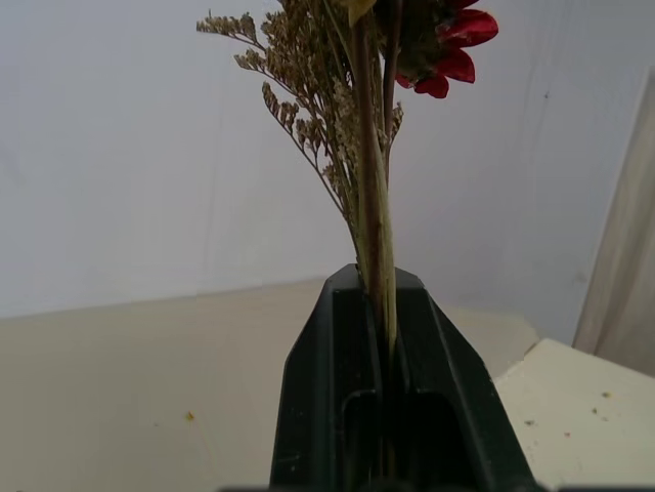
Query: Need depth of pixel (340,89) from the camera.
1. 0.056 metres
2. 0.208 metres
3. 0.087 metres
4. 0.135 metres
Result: 3
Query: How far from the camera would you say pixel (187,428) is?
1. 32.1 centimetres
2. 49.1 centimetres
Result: 1
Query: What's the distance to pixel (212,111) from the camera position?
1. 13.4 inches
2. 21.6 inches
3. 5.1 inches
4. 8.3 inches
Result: 2
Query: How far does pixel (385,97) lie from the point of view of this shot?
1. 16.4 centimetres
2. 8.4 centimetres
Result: 2
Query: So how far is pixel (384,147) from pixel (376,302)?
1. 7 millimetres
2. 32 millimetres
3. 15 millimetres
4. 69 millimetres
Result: 2
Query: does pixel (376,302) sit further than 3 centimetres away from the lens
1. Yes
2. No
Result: 1
